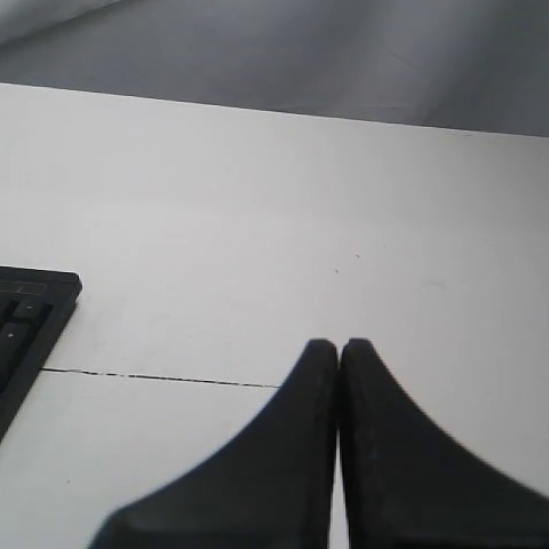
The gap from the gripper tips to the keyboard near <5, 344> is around 254 millimetres.
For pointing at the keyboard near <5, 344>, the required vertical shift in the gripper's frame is down.
